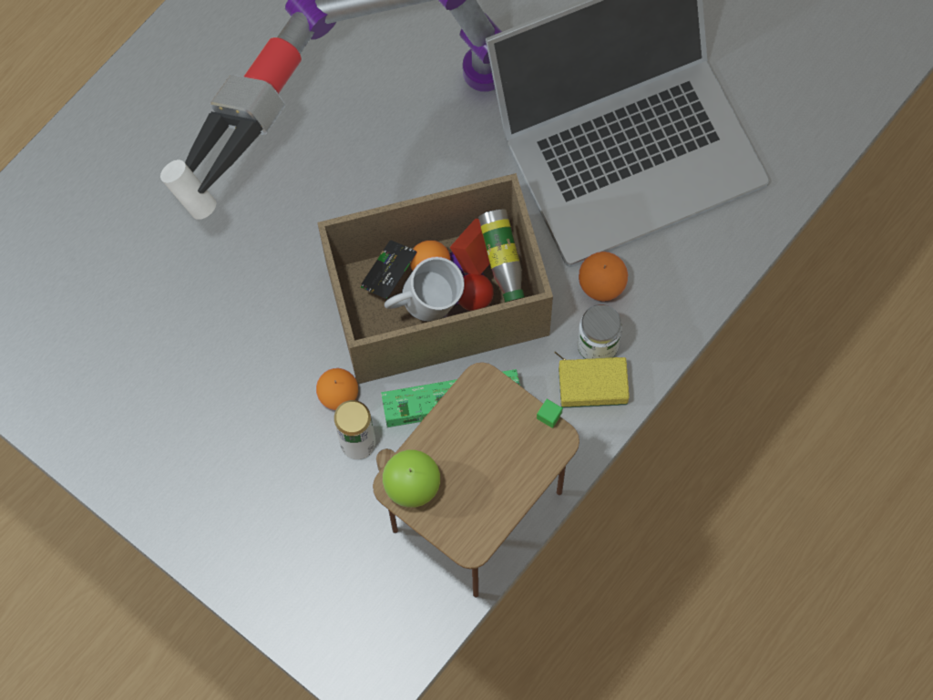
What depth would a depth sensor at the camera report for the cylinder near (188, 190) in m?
2.75 m

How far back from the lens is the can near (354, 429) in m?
2.83 m

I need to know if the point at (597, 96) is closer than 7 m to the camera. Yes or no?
Yes

